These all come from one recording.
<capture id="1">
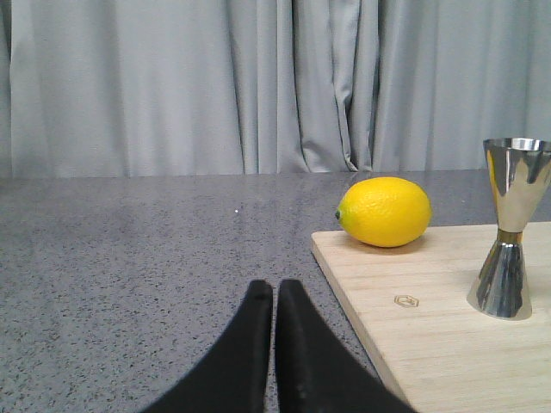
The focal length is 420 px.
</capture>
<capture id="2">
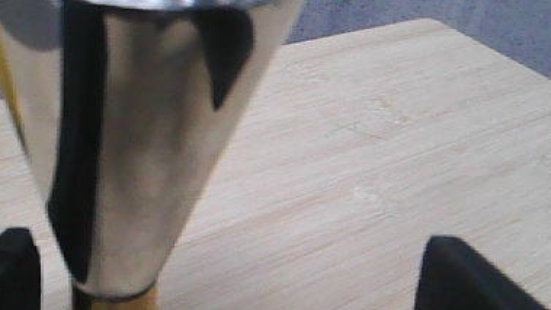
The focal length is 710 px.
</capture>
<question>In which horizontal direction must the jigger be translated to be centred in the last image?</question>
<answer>right</answer>
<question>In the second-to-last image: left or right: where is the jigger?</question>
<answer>right</answer>
